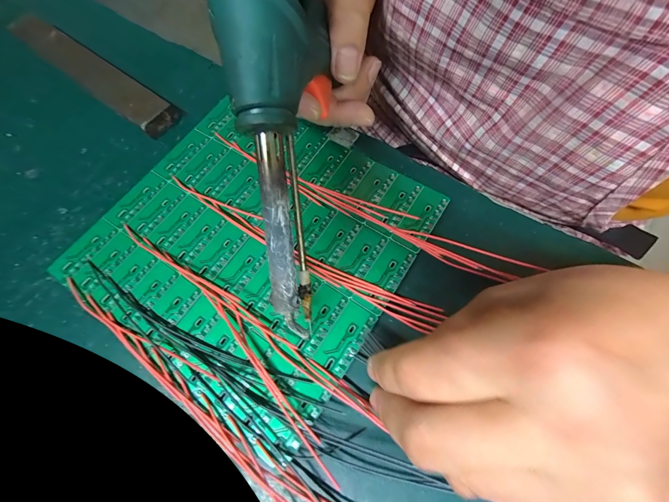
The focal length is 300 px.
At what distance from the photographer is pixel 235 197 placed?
0.698 feet

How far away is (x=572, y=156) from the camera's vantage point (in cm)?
15.7

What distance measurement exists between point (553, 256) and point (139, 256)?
26.3 centimetres

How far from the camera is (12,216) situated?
0.220m

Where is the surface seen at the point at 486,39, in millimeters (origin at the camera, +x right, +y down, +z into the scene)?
(77, -107, 150)

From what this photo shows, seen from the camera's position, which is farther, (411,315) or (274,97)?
(411,315)

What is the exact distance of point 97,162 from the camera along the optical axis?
237 mm

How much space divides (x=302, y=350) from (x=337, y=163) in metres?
0.132

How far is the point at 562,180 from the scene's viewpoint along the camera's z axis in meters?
0.172

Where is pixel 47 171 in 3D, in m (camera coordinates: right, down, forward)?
(-0.226, -0.063, 0.235)

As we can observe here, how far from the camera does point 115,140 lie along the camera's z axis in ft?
0.803

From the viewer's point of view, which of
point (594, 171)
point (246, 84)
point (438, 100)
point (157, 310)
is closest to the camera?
point (246, 84)

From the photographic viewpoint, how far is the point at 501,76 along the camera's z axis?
0.162 m

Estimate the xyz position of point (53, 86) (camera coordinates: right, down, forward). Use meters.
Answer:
(-0.245, -0.143, 0.259)

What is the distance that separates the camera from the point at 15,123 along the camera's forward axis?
0.255 meters

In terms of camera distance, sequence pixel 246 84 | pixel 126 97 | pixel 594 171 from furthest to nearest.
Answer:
1. pixel 126 97
2. pixel 594 171
3. pixel 246 84

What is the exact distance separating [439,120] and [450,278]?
0.368ft

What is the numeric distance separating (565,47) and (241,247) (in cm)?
19.9

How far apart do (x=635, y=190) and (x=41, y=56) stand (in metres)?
0.453

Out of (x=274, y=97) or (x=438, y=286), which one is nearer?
(x=274, y=97)

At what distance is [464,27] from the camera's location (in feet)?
0.504

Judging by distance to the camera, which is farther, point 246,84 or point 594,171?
point 594,171

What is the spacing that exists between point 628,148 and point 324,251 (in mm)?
161
